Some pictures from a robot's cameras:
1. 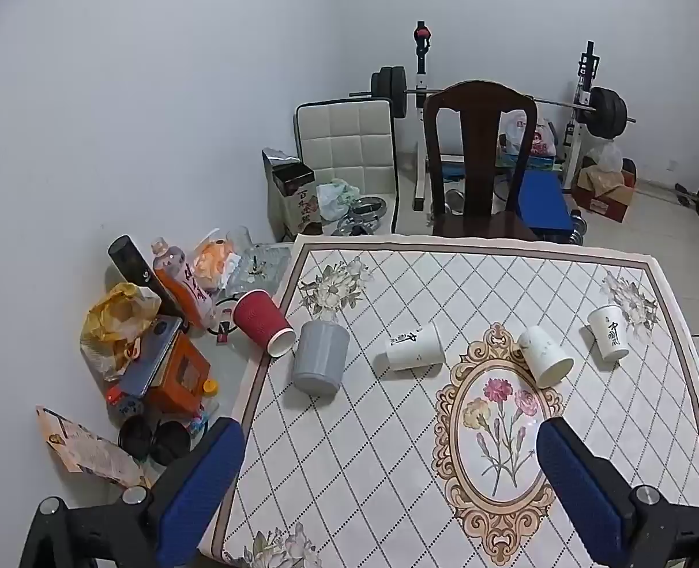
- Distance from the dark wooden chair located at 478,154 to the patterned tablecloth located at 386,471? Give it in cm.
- 114.3 cm
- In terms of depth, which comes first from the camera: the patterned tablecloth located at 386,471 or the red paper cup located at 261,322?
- The patterned tablecloth
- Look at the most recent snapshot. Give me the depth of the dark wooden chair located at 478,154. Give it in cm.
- 120.2 cm
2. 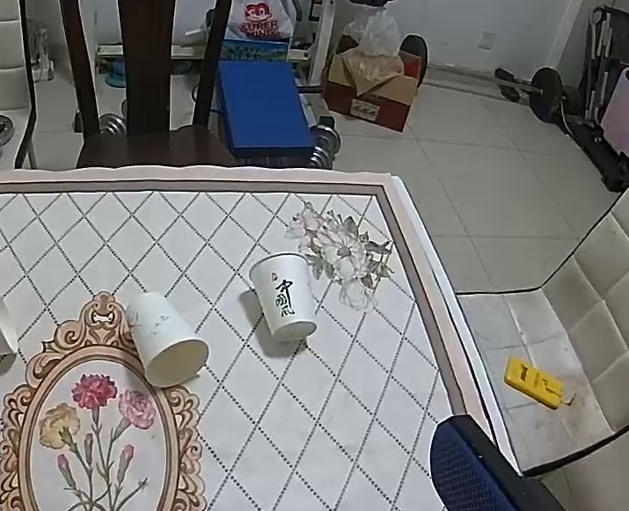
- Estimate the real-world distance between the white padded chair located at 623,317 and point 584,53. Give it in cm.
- 248.8 cm
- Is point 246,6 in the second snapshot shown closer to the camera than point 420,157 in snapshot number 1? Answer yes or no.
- Yes
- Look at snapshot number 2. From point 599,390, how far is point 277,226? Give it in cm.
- 81.7 cm
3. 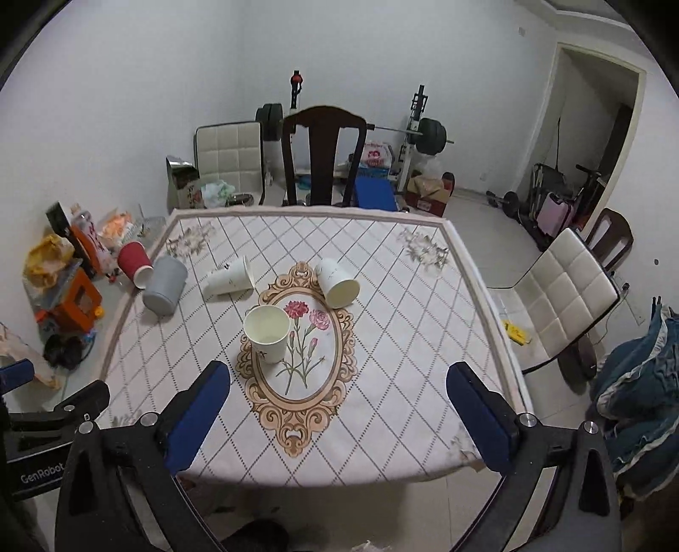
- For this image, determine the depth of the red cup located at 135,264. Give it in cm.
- 47.7 cm
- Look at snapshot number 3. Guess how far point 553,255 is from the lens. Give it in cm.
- 82.0 cm
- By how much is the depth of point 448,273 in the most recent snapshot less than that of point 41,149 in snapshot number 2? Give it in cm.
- 119.1 cm
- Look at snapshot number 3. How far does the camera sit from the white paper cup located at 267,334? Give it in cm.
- 40.4 cm
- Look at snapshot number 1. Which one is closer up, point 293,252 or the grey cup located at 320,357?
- The grey cup located at 320,357
